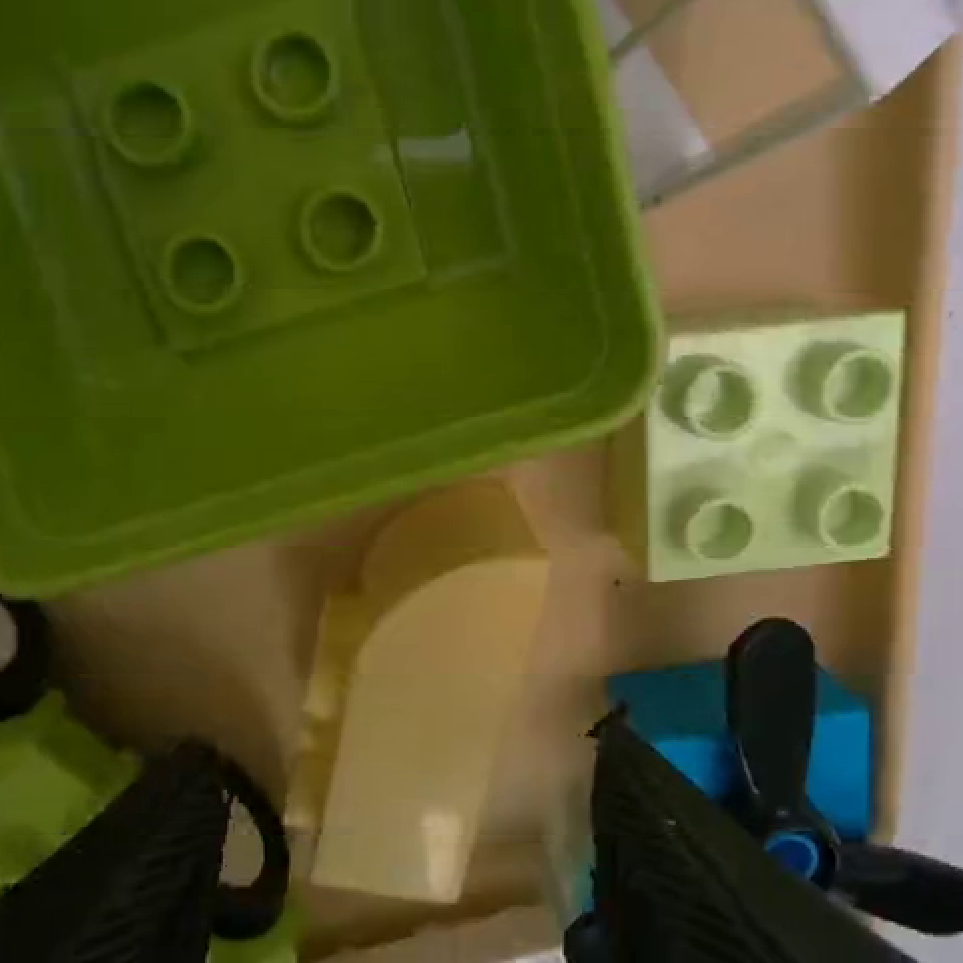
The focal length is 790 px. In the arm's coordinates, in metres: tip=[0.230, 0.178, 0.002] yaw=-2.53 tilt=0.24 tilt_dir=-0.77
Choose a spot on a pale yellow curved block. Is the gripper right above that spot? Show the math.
Pale yellow curved block: at (432, 725)
Where the gripper would land: (408, 773)
Offset right in the image: about 0.002 m
Offset up in the image: about 0.007 m
Image right, in the arm's axes = (cos(yaw), sin(yaw)) = (cos(-2.53), sin(-2.53)) = (-0.819, -0.574)
Image up, in the arm's axes = (-sin(yaw), cos(yaw)) = (0.574, -0.819)
Move = offset right * image right + offset up * image up = 0.002 * (-0.819, -0.574) + 0.007 * (0.574, -0.819) = (0.002, -0.007) m
Target = tip + move = (0.230, 0.178) + (0.002, -0.007) = (0.232, 0.171) m
Length of the move = sqrt(0.002^2 + (-0.007)^2) = 0.007 m
Lined up (within 0.02 m)? 0.007 < 0.02, so yes
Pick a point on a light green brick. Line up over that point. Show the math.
Light green brick: at (777, 442)
Where the gripper would land: (408, 773)
Offset right in the image: about 0.045 m
Offset up in the image: about 0.039 m
Image right, in the arm's axes = (cos(yaw), sin(yaw)) = (cos(-2.53), sin(-2.53)) = (-0.819, -0.574)
Image up, in the arm's axes = (-sin(yaw), cos(yaw)) = (0.574, -0.819)
Move = offset right * image right + offset up * image up = 0.045 * (-0.819, -0.574) + 0.039 * (0.574, -0.819) = (-0.014, -0.058) m
Target = tip + move = (0.230, 0.178) + (-0.014, -0.058) = (0.216, 0.120) m
Length of the move = sqrt((-0.014)^2 + (-0.058)^2) = 0.060 m
Lined up before moving (within 0.02 m)? 0.060 >= 0.02, so no
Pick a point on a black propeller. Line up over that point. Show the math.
Black propeller: at (777, 763)
Where the gripper would land: (408, 773)
Offset right in the image: about 0.048 m
Offset up in the image: about -0.003 m
Image right, in the arm's axes = (cos(yaw), sin(yaw)) = (cos(-2.53), sin(-2.53)) = (-0.819, -0.574)
Image up, in the arm's axes = (-sin(yaw), cos(yaw)) = (0.574, -0.819)
Move = offset right * image right + offset up * image up = 0.048 * (-0.819, -0.574) + (-0.003) * (0.574, -0.819) = (-0.041, -0.025) m
Target = tip + move = (0.230, 0.178) + (-0.041, -0.025) = (0.189, 0.153) m
Length of the move = sqrt((-0.041)^2 + (-0.025)^2) = 0.048 m
Lined up before moving (within 0.02 m)? 0.048 >= 0.02, so no
